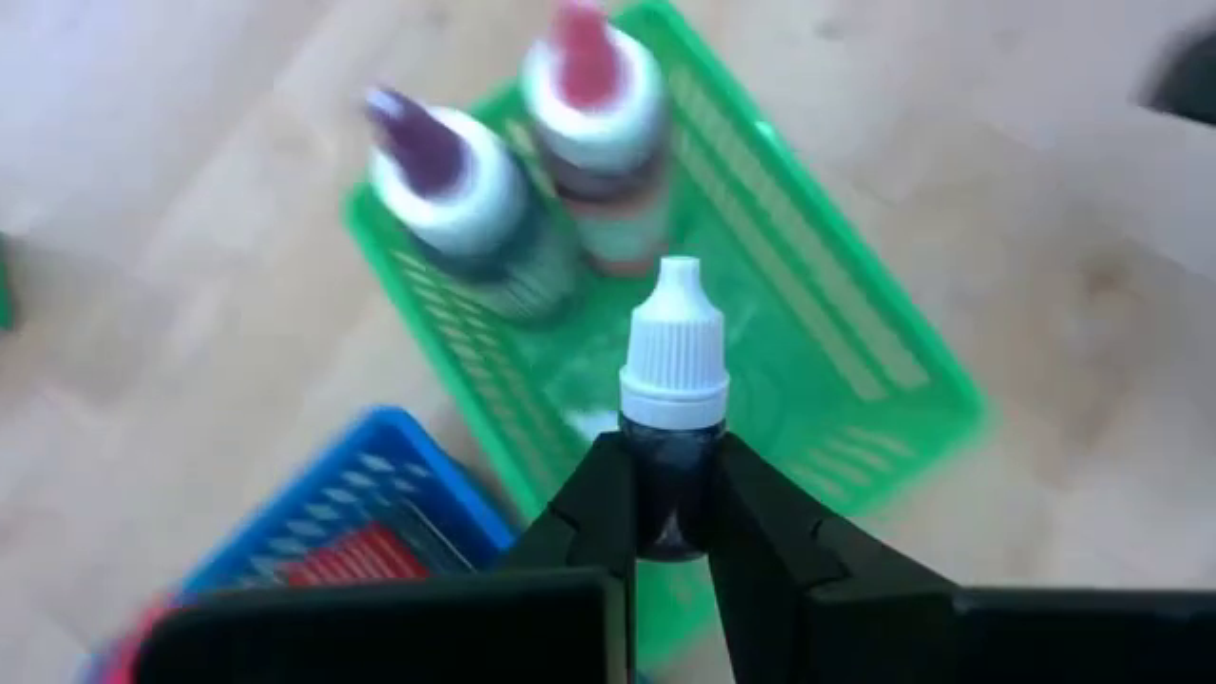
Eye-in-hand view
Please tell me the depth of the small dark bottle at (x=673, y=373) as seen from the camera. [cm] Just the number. 8.8
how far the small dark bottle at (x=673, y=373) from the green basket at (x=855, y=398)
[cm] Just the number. 13.1
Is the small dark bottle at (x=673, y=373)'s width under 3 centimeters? yes
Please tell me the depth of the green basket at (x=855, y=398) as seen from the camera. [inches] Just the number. 7.8
